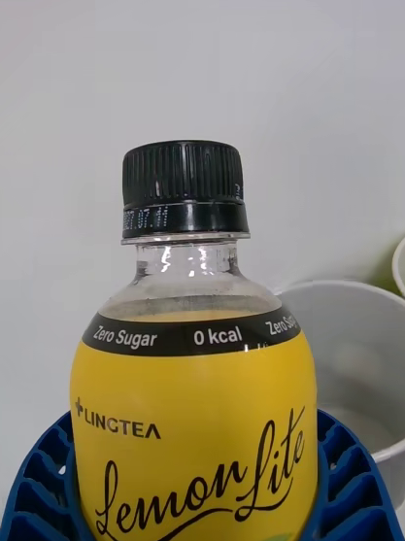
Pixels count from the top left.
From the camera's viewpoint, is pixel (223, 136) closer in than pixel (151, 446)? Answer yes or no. No
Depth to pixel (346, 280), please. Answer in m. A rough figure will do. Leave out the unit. 0.46
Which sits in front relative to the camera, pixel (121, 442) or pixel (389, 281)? pixel (121, 442)
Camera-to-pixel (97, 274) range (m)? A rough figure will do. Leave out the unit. 0.36
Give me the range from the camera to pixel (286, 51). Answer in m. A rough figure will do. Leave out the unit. 0.33
